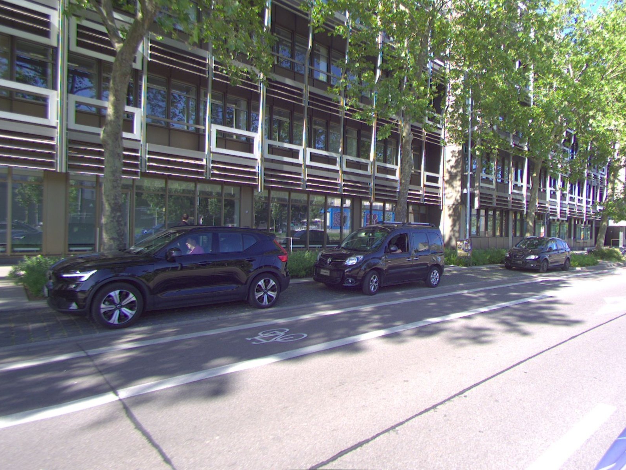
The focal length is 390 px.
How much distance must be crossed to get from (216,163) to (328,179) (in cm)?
612

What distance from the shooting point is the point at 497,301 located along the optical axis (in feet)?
29.3

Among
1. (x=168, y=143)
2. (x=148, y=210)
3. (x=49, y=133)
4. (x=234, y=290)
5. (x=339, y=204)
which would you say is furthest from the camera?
(x=339, y=204)

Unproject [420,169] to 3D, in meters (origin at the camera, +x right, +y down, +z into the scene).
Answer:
(7.15, -4.21, 25.46)

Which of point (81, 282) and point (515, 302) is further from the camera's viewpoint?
point (515, 302)

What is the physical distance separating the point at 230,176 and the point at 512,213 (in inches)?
924

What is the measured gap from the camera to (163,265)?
669 cm

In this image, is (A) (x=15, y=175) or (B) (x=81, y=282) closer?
(B) (x=81, y=282)

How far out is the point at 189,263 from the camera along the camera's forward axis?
6.91 metres

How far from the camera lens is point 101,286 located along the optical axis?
649cm

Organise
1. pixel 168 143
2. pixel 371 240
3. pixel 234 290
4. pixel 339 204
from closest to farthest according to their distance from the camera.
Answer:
1. pixel 234 290
2. pixel 371 240
3. pixel 168 143
4. pixel 339 204

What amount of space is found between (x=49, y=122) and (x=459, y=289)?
13.7 metres

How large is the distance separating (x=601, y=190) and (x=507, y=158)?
102 ft

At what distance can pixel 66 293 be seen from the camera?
237 inches

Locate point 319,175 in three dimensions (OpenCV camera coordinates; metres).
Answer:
(0.34, -3.13, 21.20)

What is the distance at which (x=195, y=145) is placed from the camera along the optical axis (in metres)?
16.9

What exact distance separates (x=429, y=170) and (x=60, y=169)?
20685mm

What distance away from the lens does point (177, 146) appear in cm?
1645

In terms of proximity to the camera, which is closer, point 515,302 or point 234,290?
point 234,290

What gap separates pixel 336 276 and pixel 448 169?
781 inches

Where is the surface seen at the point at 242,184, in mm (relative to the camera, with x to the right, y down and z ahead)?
(-3283, -2291, 18409)

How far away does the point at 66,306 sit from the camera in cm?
604

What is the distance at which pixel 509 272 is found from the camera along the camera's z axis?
51.9 feet
